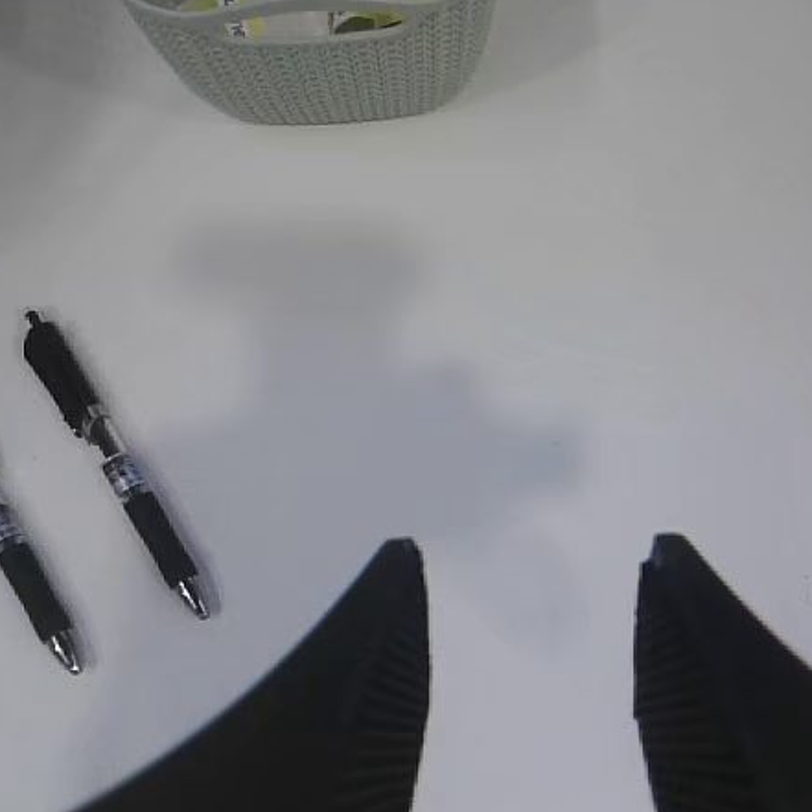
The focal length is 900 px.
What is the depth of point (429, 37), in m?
0.35
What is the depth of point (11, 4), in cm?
42.6
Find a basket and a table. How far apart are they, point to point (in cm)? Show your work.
Basket: at (304, 50), depth ≈ 34.4 cm
Table: at (719, 299), depth ≈ 40.1 cm
Difference in the image plane ≈ 19.1 cm
Depth difference = 40.1 - 34.4 = 5.7 cm
Total distance = √(difference in the image plane² + depth difference²) = √(19.1² + 5.7²) = 19.9 cm
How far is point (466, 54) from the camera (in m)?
0.38
